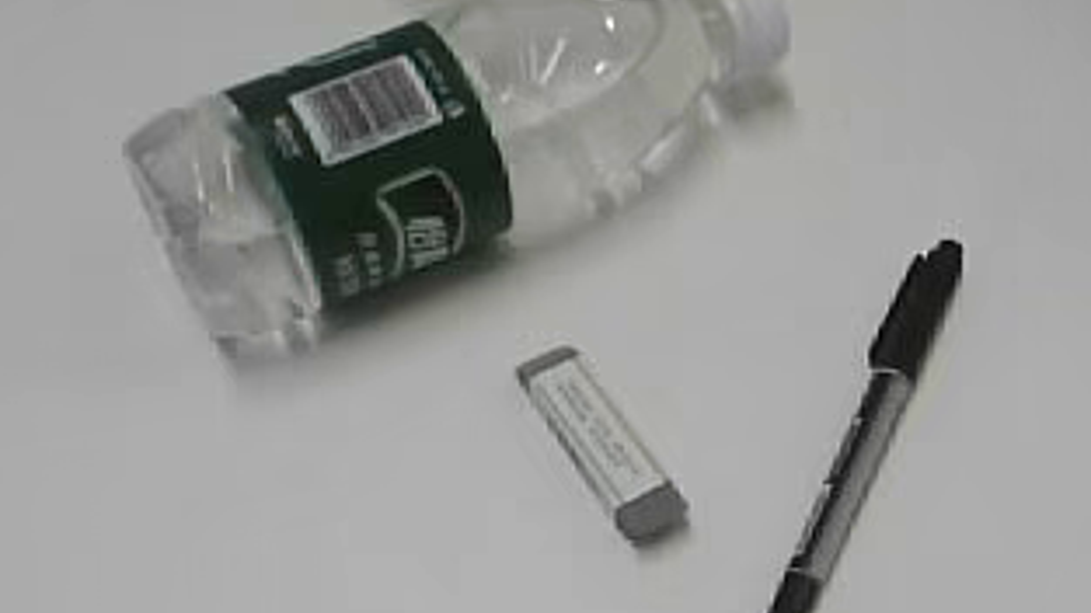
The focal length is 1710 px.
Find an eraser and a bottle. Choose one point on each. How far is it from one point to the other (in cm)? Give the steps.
Eraser: at (580, 412), depth: about 42.1 cm
Bottle: at (357, 168), depth: about 41.2 cm
Gap in the image plane: about 7.8 cm
Depth gap = 42.1 - 41.2 = 0.9 cm
Total distance = sqrt(gap in the image plane^2 + depth gap^2) = sqrt(7.8^2 + 0.9^2) = 7.9 cm
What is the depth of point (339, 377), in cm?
43.7
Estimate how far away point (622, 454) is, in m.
0.414
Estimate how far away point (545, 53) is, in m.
0.446
